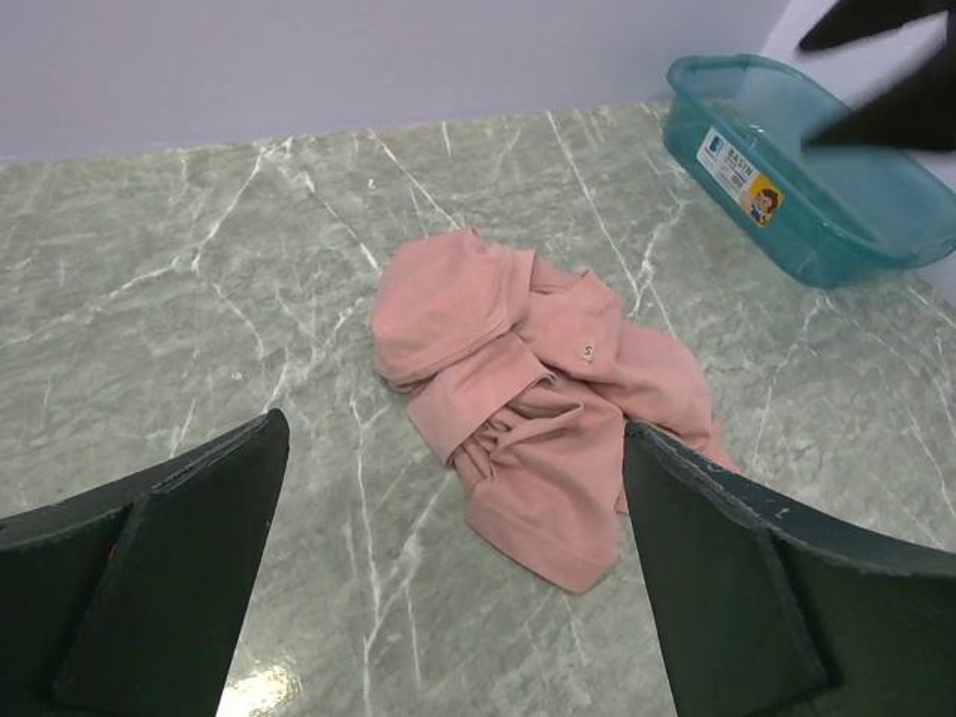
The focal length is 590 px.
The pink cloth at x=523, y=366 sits 0.403 m from the camera.
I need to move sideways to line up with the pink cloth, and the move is 0.036 m to the right.
